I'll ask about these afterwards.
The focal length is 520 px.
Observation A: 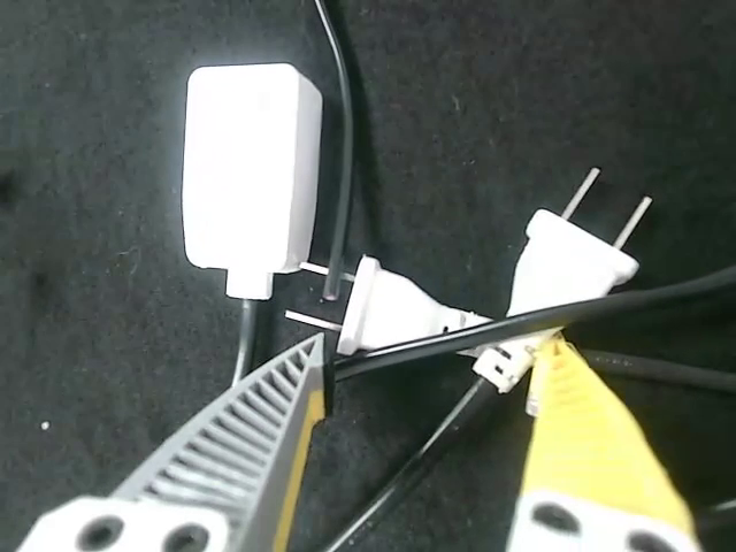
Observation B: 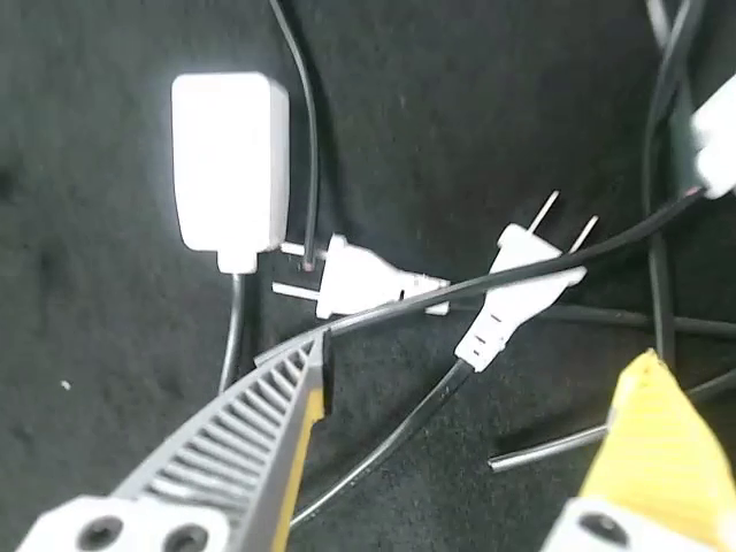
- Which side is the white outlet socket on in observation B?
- left
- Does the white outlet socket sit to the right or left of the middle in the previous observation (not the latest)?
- left
